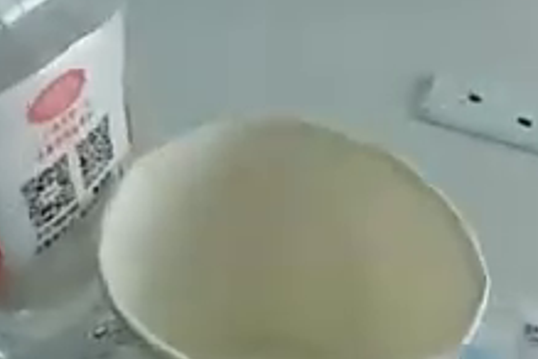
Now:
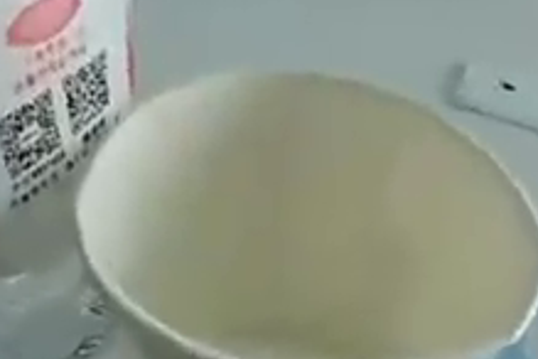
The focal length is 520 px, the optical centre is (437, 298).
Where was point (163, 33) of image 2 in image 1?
[144, 52]
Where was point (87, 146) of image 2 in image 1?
[96, 196]
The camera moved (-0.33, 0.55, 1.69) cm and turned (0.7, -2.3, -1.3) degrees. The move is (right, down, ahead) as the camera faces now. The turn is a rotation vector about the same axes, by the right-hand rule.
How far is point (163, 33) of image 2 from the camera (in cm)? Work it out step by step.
Same point in image 1: (144, 52)
Lens distortion: too large to triangulate
Estimated depth ≈ 24.7 cm
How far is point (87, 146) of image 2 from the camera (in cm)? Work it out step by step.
Same point in image 1: (96, 196)
Lens distortion: too large to triangulate
Estimated depth ≈ 7.1 cm
